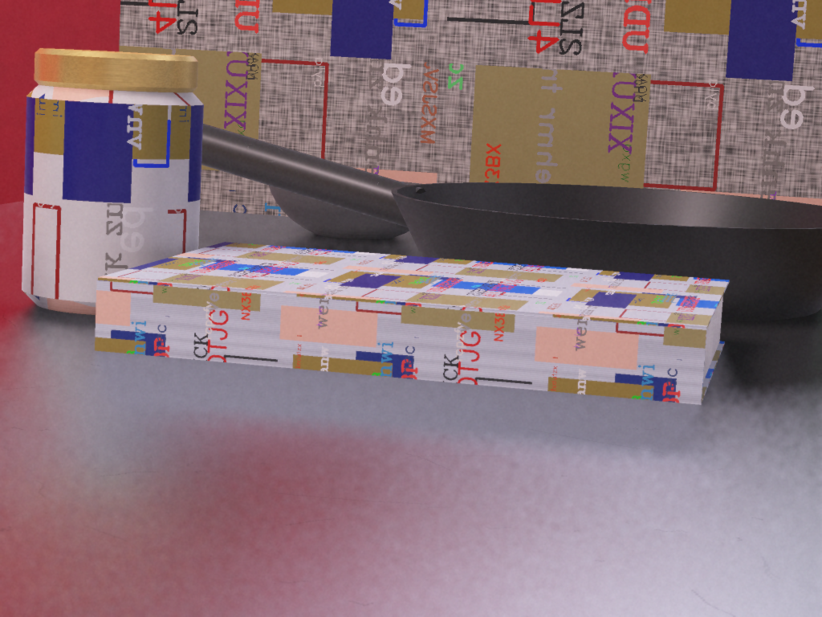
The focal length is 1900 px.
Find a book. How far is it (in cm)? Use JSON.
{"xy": [421, 319], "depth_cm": 66.6}
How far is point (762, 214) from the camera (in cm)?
102.5
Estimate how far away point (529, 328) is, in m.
0.659
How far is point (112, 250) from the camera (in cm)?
77.3
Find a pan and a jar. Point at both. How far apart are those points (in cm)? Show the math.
Pan: pixel (737, 255), depth ~ 84.2 cm
Jar: pixel (107, 169), depth ~ 76.8 cm
Gap across the image ~ 26.9 cm
Depth gap = 84.2 - 76.8 = 7.4 cm
Straight-line distance = sqrt(gap across the image**2 + depth gap**2) = sqrt(26.9**2 + 7.4**2) = 27.9 cm
